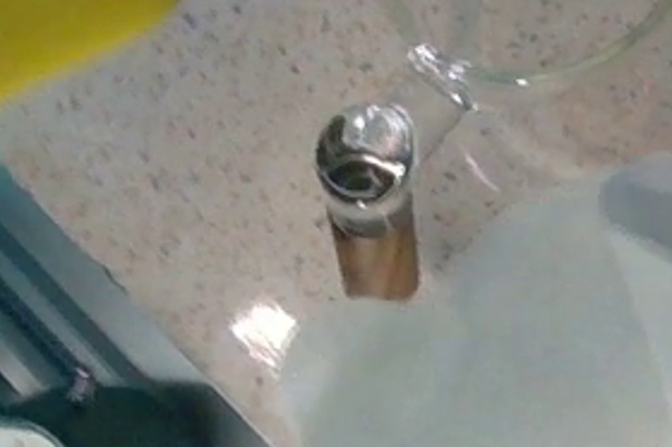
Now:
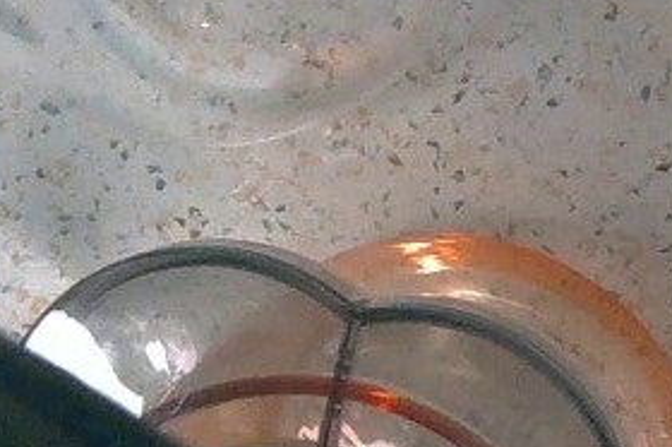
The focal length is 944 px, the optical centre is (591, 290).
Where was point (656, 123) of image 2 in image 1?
out of view
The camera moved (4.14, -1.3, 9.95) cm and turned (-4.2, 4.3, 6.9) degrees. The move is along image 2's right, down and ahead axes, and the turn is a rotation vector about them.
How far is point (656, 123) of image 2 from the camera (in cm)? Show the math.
In image 1: out of view, so can't triangulate
Depth ≈ 19.0 cm
